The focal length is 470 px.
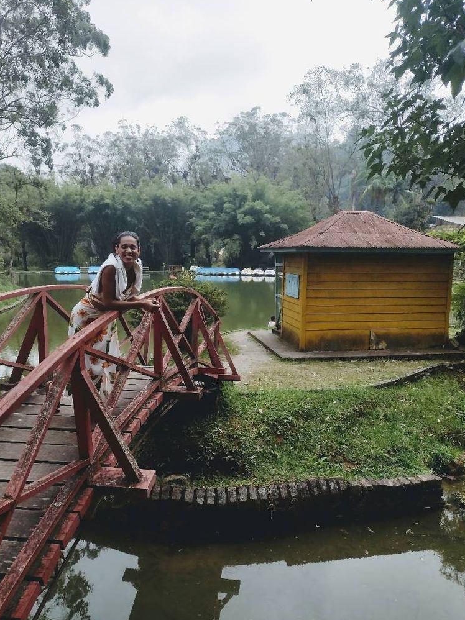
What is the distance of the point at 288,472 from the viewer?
585 centimetres

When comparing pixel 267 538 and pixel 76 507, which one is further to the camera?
pixel 267 538

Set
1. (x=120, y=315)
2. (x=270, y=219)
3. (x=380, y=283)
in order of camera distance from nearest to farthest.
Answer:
(x=120, y=315)
(x=380, y=283)
(x=270, y=219)

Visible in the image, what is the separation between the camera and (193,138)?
51.2 m

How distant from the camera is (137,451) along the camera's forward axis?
20.2 ft

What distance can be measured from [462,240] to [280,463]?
748cm

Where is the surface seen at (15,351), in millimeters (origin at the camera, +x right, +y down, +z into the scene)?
(-5871, 1123, 12506)

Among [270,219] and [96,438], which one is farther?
[270,219]

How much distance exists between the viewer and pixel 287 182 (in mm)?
37140

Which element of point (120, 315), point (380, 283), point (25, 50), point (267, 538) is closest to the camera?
point (120, 315)

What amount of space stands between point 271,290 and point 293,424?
19.1m

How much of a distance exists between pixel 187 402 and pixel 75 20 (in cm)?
2229

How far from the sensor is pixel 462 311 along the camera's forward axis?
1058 cm

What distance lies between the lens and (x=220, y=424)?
646 cm

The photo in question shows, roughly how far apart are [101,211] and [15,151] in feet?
28.7

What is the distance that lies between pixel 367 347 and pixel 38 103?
22.1 meters

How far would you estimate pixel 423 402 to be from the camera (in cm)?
755

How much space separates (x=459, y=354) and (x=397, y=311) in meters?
1.56

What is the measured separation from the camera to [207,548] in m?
5.13

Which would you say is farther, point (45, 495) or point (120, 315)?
point (120, 315)

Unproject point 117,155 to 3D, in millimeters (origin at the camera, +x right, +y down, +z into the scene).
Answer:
(-12708, -16991, 51521)

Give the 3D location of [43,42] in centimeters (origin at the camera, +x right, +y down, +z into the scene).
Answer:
(-910, -1285, 2259)

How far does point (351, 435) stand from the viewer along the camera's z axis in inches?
258
